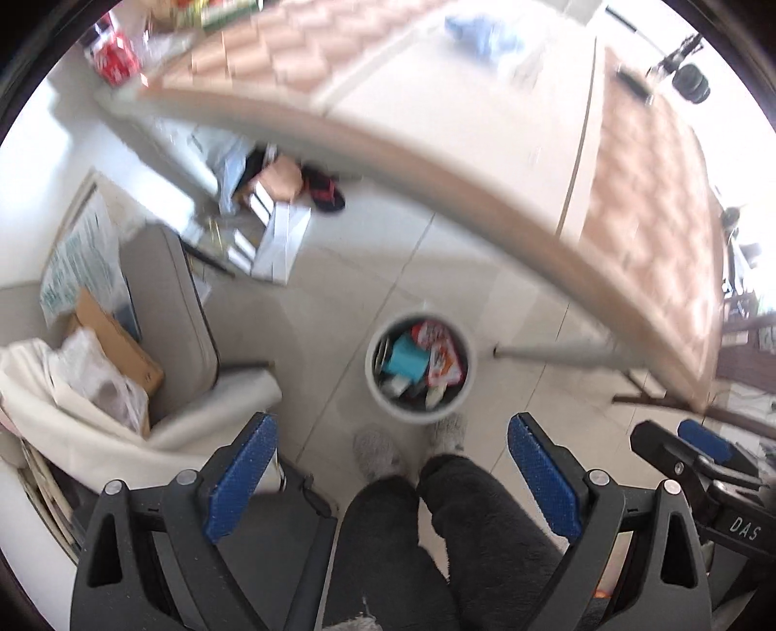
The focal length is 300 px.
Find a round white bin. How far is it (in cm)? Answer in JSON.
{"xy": [408, 318], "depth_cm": 66.4}
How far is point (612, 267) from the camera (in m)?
0.204
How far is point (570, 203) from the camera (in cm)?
20.5
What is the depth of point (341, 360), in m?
0.887
